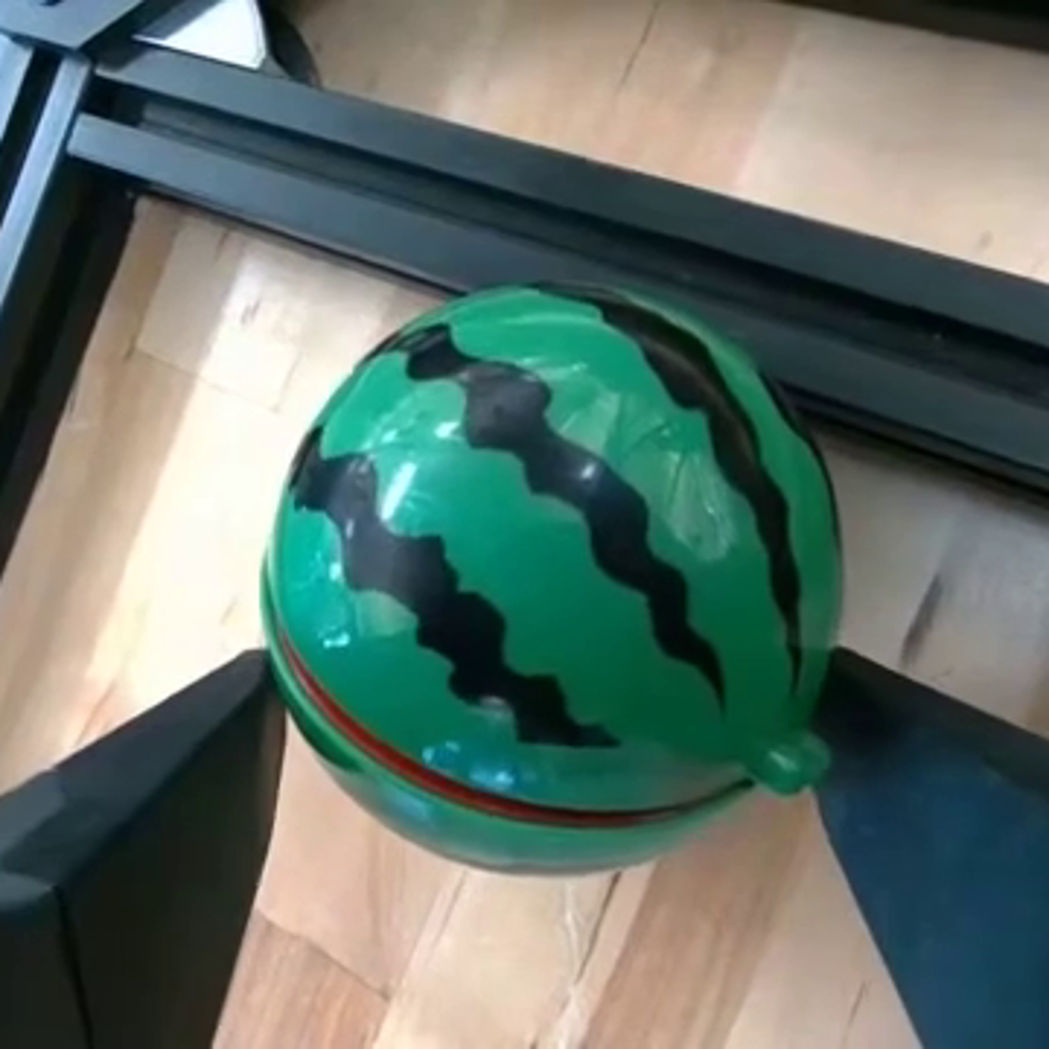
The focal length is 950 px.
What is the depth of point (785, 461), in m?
0.086
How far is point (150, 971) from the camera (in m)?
0.071
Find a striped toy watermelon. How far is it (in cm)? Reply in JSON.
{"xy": [531, 555], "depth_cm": 7.9}
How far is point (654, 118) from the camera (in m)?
0.138
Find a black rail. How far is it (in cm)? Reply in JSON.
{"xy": [683, 249], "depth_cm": 12.0}
